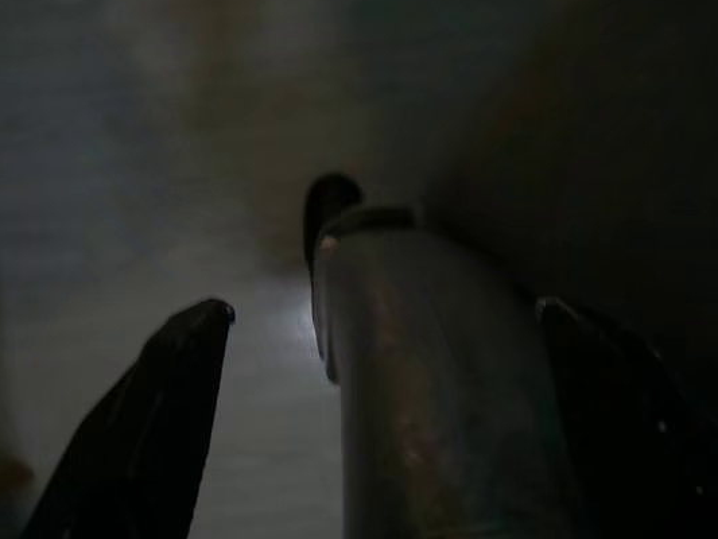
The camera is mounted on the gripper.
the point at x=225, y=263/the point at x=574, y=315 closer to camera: the point at x=574, y=315
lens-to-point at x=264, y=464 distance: 61.5cm
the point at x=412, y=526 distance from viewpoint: 10.5cm
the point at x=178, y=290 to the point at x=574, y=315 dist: 53.5cm
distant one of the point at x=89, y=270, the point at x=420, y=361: the point at x=89, y=270
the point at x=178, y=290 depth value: 58.2cm
